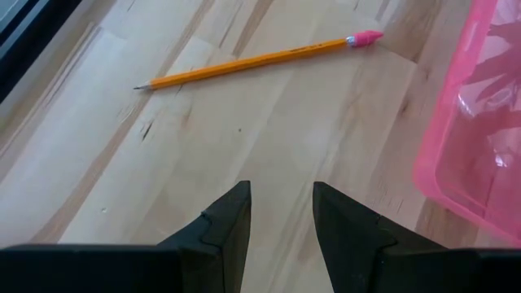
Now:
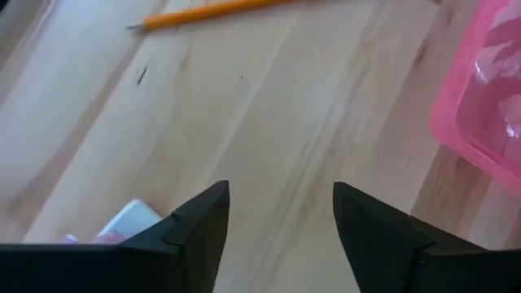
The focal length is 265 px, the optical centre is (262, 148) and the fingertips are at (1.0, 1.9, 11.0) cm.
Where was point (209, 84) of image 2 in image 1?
[209, 137]
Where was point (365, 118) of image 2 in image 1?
[356, 165]
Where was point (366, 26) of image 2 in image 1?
[353, 81]
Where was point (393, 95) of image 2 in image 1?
[382, 143]
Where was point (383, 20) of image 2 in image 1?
[367, 76]
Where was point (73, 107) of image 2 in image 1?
[83, 159]
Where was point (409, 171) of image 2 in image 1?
[400, 220]
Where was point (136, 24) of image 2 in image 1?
[143, 85]
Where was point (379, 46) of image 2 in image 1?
[366, 98]
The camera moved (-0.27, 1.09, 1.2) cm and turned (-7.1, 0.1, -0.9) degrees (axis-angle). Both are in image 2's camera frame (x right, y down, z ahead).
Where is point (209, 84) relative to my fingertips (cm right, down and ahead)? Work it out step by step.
Same point in image 1: (209, 137)
Lens distortion: small
With the camera's turn undone = (209, 137) rotated by (7.1, -0.1, 0.9) degrees = (208, 103)
Disparity in y = 103 − 84 = 19 px
Pixels from centre = 103 − 148 = -45 px
Depth = (focal length × move down − pixels from centre × move ahead) ÷ disparity = (265 × 1.09 − (-45) × 1.2) ÷ 19 = (288.85 − (-54)) ÷ 19 = 342.85 ÷ 19 = 18.0 cm
Right of the camera = (x − centre x) × depth ÷ focal length = (209 − 262) × 18.0 ÷ 265 = -3.6 cm
Down from the camera = (y − centre y) × depth ÷ focal length = (84 − 148) × 18.0 ÷ 265 = -4.3 cm
Offset = (right, down, depth) − fingertips = (-3.6, -4.3, 18.0) − (1.0, 1.9, 11.0) = (-4.6, -6.2, 7.0) cm
Between the fingers? no
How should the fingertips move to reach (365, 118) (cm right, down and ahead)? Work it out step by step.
Same point in image 1: (356, 165)
Lens distortion: small
With the camera's turn undone = (356, 165) rotated by (7.1, -0.1, 0.9) degrees = (355, 134)
Disparity in y = 134 − 118 = 16 px
Pixels from centre = 134 − 148 = -14 px
Depth = (focal length × move down − pixels from centre × move ahead) ÷ disparity = (265 × 1.09 − (-14) × 1.2) ÷ 16 = (288.85 − (-16.8)) ÷ 16 = 305.65 ÷ 16 = 19.1 cm
Right of the camera = (x − centre x) × depth ÷ focal length = (365 − 262) × 19.1 ÷ 265 = 7.4 cm
Down from the camera = (y − centre y) × depth ÷ focal length = (118 − 148) × 19.1 ÷ 265 = -2.2 cm
Offset = (right, down, depth) − fingertips = (7.4, -2.2, 19.1) − (1.0, 1.9, 11.0) = (6.4, -4.1, 8.1) cm
Between the fingers? no
